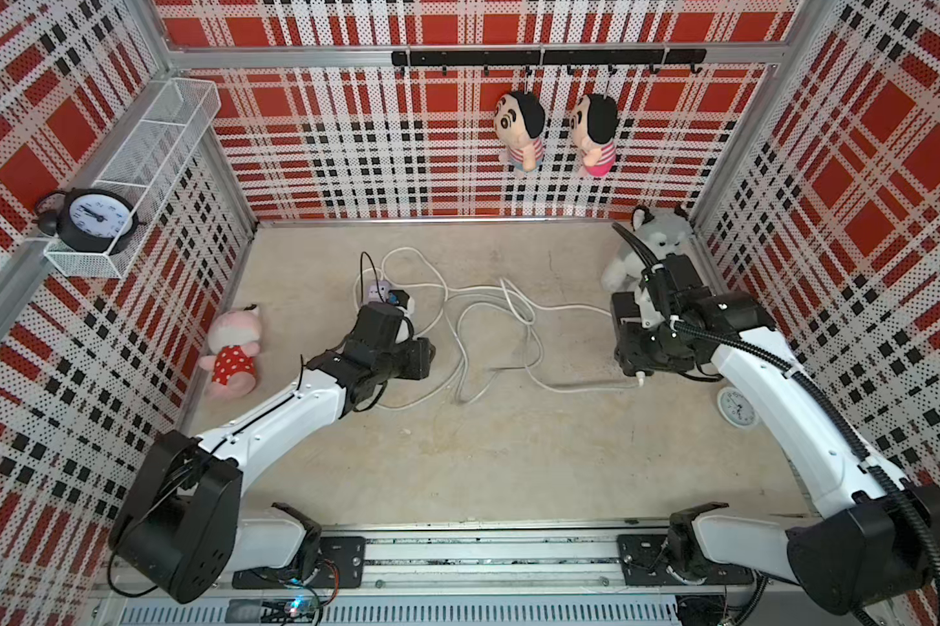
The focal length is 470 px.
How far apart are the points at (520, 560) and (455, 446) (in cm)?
20.9
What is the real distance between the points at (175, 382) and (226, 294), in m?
0.26
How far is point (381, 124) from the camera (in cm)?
106.2
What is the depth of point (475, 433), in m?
0.89
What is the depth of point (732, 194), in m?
1.14
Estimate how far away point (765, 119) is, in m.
1.00
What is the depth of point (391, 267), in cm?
115.9
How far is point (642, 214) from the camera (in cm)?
95.0
